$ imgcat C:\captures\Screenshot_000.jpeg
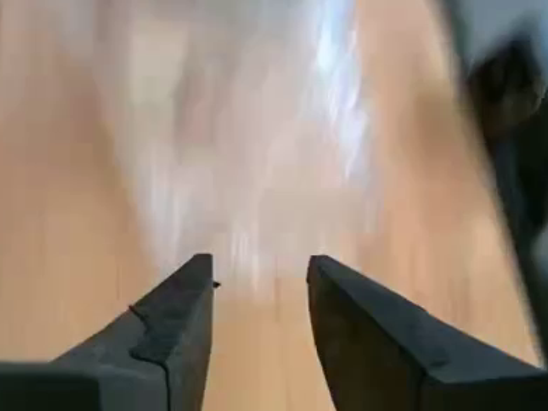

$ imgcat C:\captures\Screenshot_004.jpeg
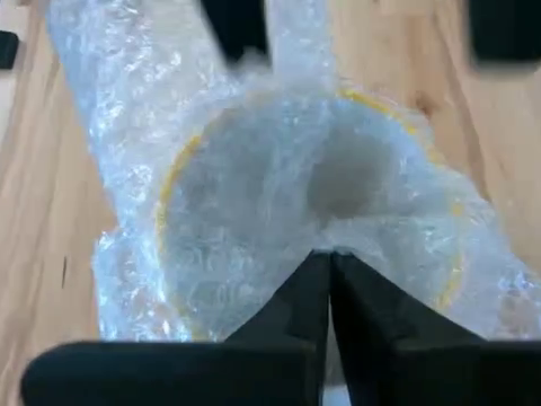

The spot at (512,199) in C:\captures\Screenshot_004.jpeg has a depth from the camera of 200mm.
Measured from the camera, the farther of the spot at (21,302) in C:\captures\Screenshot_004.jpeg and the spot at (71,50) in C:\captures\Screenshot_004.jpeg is the spot at (71,50) in C:\captures\Screenshot_004.jpeg.
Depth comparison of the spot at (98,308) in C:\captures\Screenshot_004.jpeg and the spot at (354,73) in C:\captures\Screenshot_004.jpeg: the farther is the spot at (354,73) in C:\captures\Screenshot_004.jpeg.
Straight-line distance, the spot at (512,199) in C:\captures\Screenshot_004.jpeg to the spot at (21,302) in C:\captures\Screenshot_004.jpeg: 265mm.
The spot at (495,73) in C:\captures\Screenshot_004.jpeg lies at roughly 229mm from the camera.
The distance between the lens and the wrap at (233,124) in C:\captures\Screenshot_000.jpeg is 238mm.
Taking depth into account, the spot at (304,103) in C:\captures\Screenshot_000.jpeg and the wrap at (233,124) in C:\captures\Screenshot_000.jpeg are 46mm apart.
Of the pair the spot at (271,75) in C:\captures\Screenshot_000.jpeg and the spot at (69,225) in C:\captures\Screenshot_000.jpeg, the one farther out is the spot at (271,75) in C:\captures\Screenshot_000.jpeg.
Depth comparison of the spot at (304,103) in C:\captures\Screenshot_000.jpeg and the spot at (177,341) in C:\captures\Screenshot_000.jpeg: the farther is the spot at (304,103) in C:\captures\Screenshot_000.jpeg.
